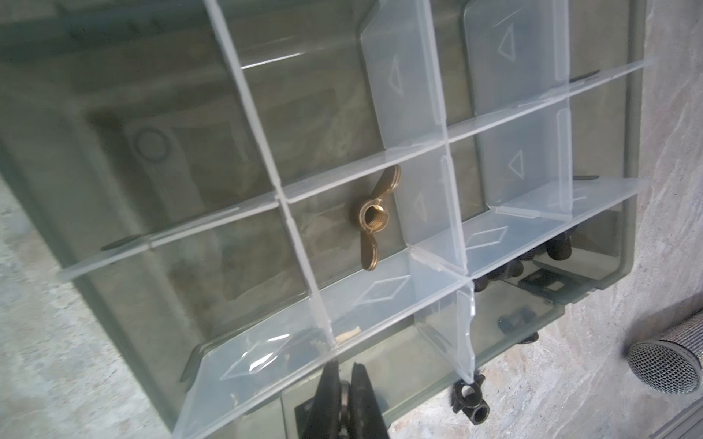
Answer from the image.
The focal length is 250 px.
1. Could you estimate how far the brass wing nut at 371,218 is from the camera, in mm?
about 159 mm
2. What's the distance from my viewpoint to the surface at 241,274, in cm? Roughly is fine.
about 15 cm
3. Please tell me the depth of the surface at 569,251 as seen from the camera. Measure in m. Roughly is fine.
about 0.20 m
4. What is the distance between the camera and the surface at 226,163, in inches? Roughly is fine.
about 5 in
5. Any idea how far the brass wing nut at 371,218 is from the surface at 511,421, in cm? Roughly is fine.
about 27 cm
